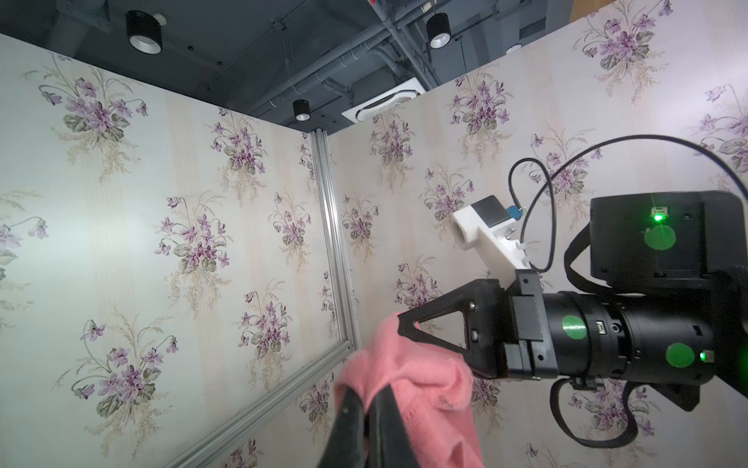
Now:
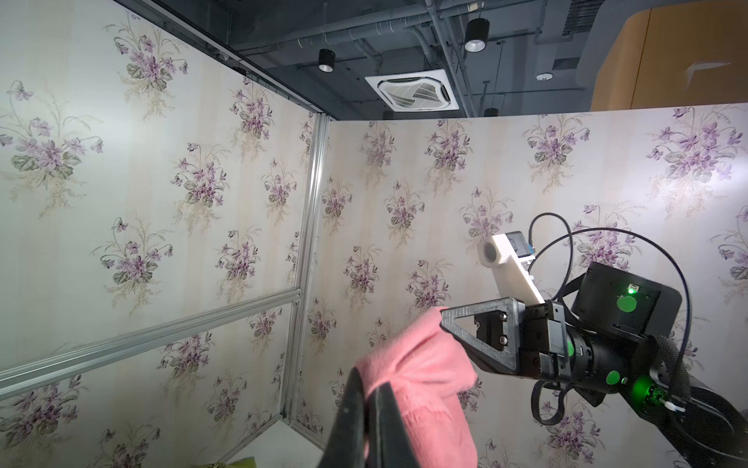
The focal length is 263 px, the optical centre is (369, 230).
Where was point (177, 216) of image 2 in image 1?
[174, 295]
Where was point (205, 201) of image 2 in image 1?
[206, 265]
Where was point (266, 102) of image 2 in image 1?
[251, 131]
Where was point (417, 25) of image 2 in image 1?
[377, 45]
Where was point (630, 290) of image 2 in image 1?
moved
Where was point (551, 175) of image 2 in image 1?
[636, 76]
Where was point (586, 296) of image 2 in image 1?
moved
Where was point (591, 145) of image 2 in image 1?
[681, 15]
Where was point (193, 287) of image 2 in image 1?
[215, 384]
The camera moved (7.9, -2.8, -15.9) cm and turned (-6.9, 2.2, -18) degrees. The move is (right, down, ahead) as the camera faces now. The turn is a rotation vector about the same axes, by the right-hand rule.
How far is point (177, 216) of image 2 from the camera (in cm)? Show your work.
Same point in image 1: (174, 295)
Lens distortion: small
Without the rotation = (174, 295) rotated by (6.9, -2.2, 18) degrees = (154, 198)
Disparity in x = 154 − 177 = -23 px
Pixels from centre = 154 − 369 = -215 px
Depth = (focal length × move right − pixels from centre × move ahead) / disparity = (263 × 7.9 − (-215) × (-15.9)) / (-23) = (2077.7 − 3418.5) / (-23) = -1340.8 / (-23) = 58.3 cm
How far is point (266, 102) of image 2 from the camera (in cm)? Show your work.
Same point in image 1: (251, 131)
Lens distortion: small, but non-square pixels can throw off triangulation
Estimated depth ≈ 70.6 cm
